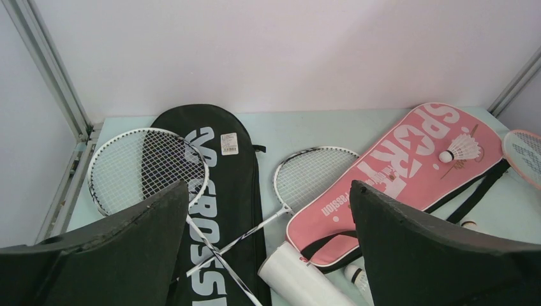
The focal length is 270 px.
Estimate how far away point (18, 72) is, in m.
0.45
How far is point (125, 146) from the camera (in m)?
0.57
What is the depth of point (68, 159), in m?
0.59
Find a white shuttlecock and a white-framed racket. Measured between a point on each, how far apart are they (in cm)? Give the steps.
White shuttlecock: pixel (464, 150), depth ≈ 64.0 cm
White-framed racket: pixel (311, 170), depth ≈ 59.8 cm
Offset across the image ≈ 37.2 cm
Depth offset = 64.0 - 59.8 = 4.2 cm
Distance = √(offset across the image² + depth offset²) = √(37.2² + 4.2²) = 37.4 cm
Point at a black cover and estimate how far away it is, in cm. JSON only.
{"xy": [226, 213], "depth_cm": 49.6}
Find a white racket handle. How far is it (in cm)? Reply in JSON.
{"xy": [284, 210], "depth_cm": 50.7}
